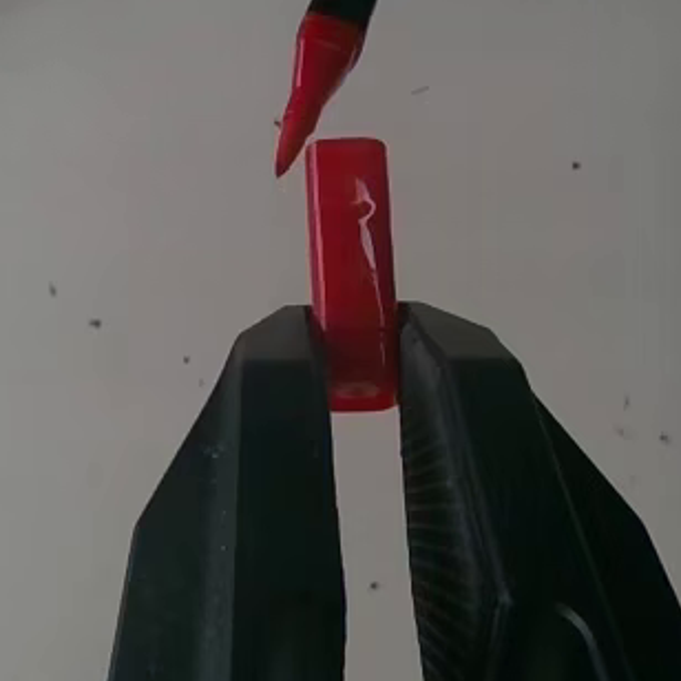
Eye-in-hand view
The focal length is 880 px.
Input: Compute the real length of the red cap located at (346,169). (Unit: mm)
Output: 33
